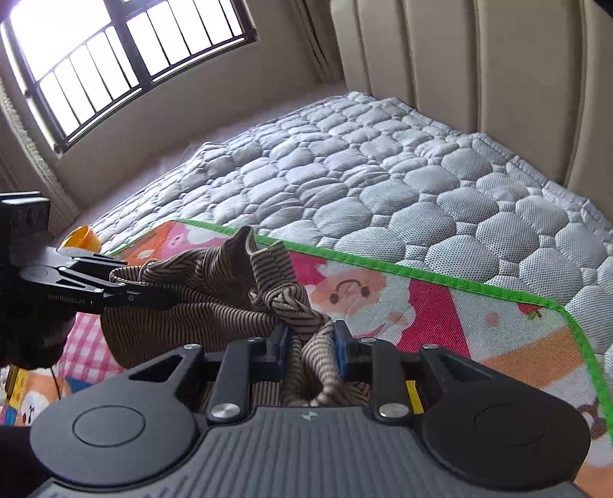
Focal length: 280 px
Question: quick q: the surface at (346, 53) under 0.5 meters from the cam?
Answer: No

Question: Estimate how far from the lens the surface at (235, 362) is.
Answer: 78 millimeters

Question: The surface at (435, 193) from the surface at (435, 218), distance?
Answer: 51 millimeters

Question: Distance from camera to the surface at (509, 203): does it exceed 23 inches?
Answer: No

